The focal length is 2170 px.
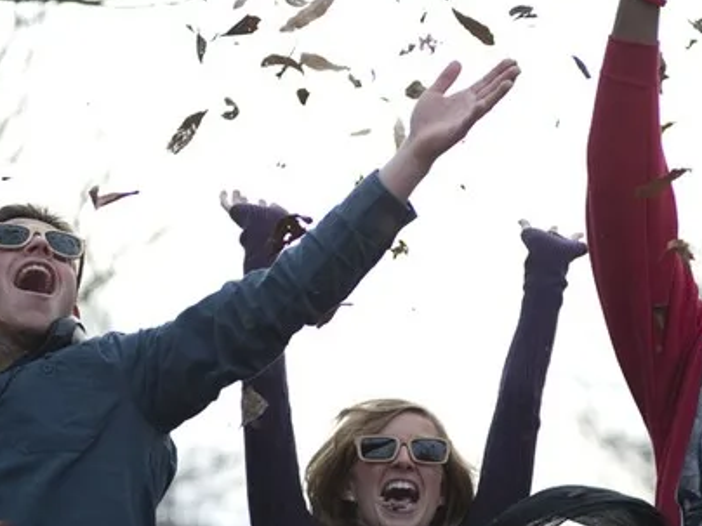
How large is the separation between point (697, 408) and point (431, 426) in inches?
37.4

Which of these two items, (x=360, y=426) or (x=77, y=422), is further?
(x=360, y=426)

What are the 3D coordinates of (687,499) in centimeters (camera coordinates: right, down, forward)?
(82, 57, 525)

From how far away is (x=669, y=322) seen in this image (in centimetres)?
557

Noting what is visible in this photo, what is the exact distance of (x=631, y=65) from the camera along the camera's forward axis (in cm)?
550

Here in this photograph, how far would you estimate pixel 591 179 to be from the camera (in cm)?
554

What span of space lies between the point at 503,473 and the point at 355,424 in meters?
0.45

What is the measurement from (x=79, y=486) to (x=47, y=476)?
0.08m

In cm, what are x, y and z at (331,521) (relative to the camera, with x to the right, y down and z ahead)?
(-6, 72, 601)

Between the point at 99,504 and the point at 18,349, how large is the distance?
2.07 feet

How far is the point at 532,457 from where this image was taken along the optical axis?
604cm

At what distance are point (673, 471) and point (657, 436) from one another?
191 millimetres

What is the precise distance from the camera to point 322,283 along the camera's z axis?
16.3 feet

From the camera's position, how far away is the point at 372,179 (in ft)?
16.6

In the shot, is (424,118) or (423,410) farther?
(423,410)

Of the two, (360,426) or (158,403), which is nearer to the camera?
(158,403)

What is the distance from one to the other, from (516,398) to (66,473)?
4.92ft

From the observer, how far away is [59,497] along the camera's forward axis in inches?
197

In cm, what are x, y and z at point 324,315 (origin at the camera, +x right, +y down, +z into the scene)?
(-6, 12, 505)

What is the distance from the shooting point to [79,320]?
5.53 metres

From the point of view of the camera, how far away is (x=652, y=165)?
18.1 ft
